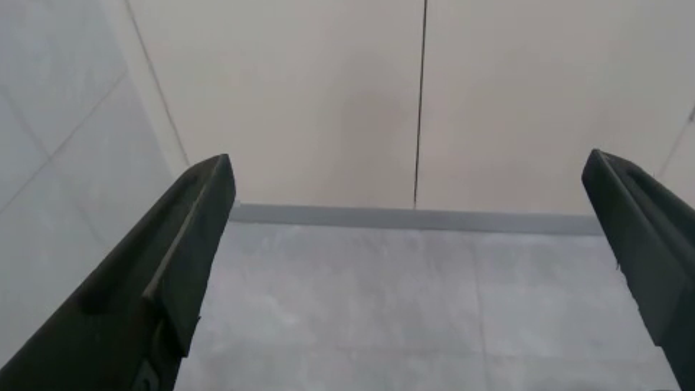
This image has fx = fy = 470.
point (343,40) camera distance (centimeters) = 67.7
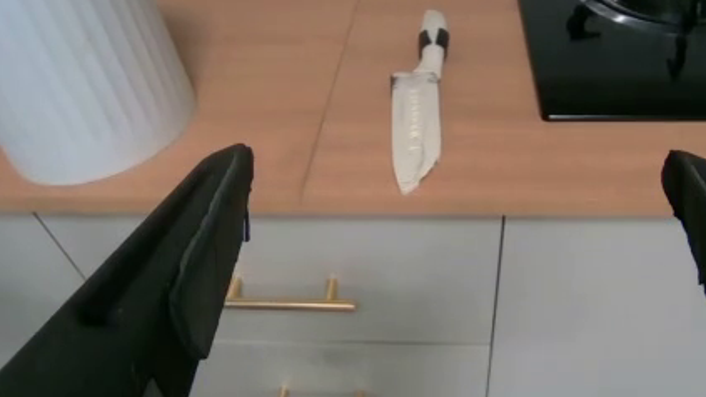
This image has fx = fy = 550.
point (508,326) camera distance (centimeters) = 61.0
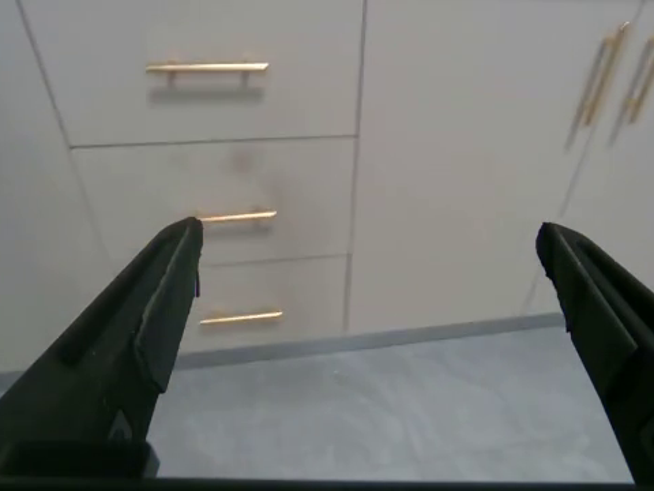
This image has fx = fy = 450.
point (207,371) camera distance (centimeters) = 99.5
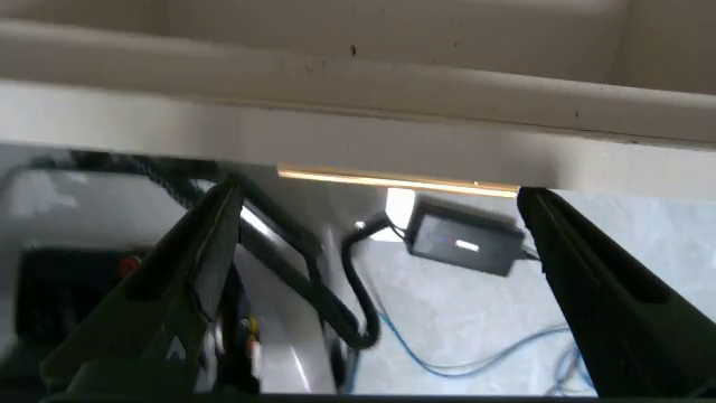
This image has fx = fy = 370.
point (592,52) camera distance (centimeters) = 25.1
